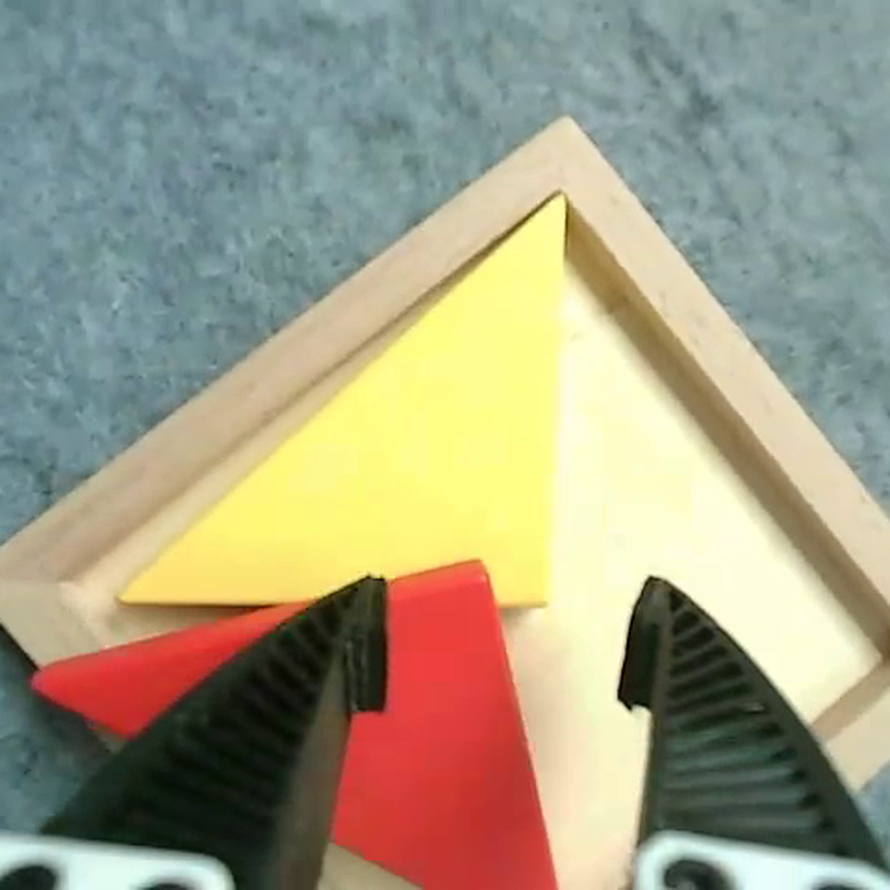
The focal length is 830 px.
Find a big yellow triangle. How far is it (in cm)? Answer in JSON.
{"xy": [427, 462], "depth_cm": 13.5}
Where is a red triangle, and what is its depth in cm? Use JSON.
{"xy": [442, 759], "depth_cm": 13.2}
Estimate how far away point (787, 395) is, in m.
0.142
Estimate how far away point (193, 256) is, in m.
0.142
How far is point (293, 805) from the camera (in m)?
0.085
